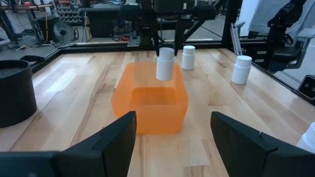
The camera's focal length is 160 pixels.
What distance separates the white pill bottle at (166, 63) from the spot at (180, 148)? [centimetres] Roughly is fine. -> 18 cm or so.
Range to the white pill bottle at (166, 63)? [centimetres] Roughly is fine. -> I'd estimate 36 cm.
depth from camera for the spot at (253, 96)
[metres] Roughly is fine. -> 0.40 m or so.
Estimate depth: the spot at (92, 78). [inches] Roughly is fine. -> Looks like 19 in.
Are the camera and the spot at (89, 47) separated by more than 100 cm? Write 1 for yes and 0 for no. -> 0
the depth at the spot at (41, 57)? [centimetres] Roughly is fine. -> I'd estimate 60 cm.
